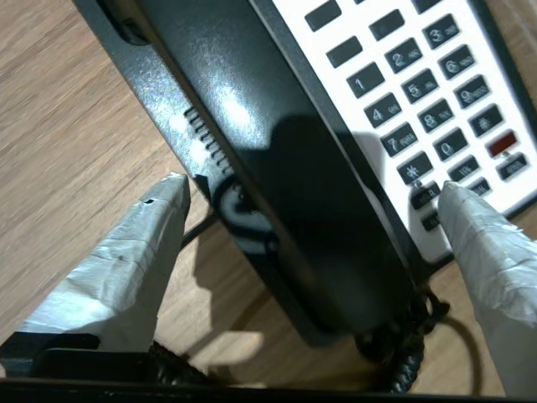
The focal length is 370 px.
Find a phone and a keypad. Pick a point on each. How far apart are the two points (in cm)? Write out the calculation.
Phone: pixel (333, 104), depth ≈ 15.2 cm
Keypad: pixel (422, 84), depth ≈ 15.2 cm
Difference in the image plane ≈ 3.9 cm
Depth difference = 15.2 − 15.2 = 0.0 cm
Total distance = √(difference in the image plane² + depth difference²) = √(3.9² + 0.0²) = 3.9 cm
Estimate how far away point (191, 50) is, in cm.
12.1
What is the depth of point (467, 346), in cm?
21.3
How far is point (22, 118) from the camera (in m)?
0.197
